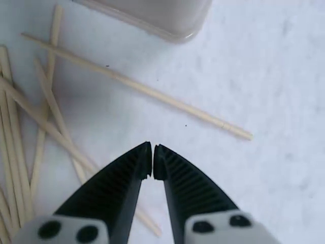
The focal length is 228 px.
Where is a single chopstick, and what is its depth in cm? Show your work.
Location: (137, 86)
Endpoints: (22, 34), (253, 138)
Apparent size = sqrt((253 - 22)**2 + (138 - 34)**2) = 253 px
Real size ~ 20.0 cm
Depth = focal length * real size / apparent size = 228 * 20.0 / 253 = 18.0 cm
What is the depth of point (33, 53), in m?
0.182
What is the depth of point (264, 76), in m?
0.176
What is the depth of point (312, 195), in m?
0.181
